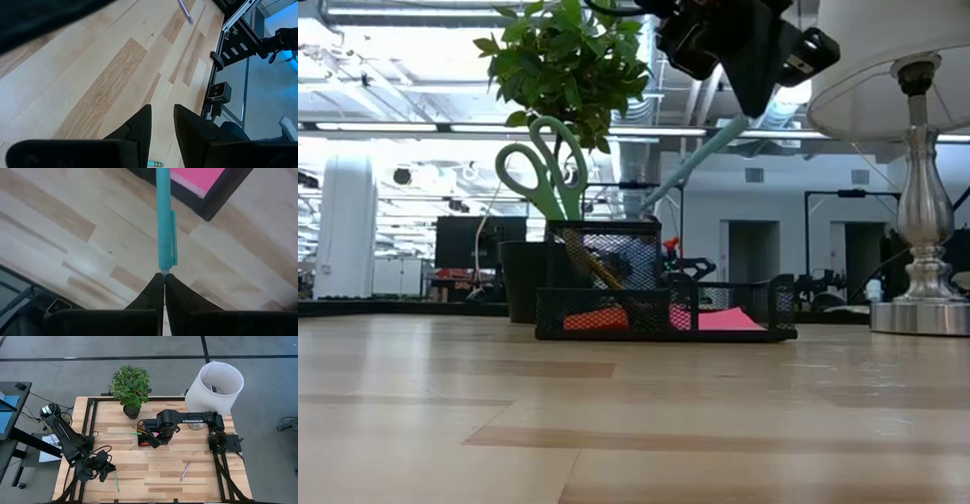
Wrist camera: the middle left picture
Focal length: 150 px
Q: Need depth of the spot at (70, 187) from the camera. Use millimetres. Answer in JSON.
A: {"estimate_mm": 254}
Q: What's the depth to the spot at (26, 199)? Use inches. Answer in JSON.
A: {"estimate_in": 10.7}
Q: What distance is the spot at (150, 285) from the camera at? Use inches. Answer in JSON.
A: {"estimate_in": 3.3}
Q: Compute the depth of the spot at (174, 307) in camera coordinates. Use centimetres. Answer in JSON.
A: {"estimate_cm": 7.6}
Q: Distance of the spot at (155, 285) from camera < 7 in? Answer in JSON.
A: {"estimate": true}
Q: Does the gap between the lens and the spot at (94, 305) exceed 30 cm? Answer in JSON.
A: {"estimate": true}
